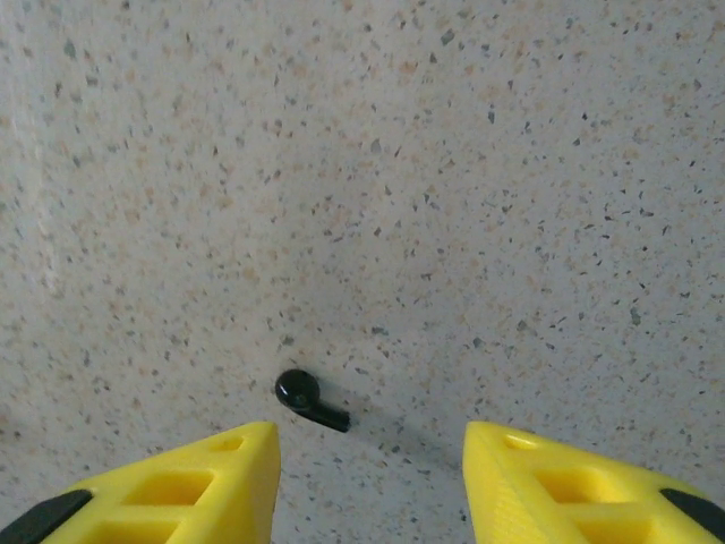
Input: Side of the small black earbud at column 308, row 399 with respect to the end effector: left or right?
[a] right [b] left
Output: b
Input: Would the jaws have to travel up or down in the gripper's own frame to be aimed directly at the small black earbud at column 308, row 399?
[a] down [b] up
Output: a
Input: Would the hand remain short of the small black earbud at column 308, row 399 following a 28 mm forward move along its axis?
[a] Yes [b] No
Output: a
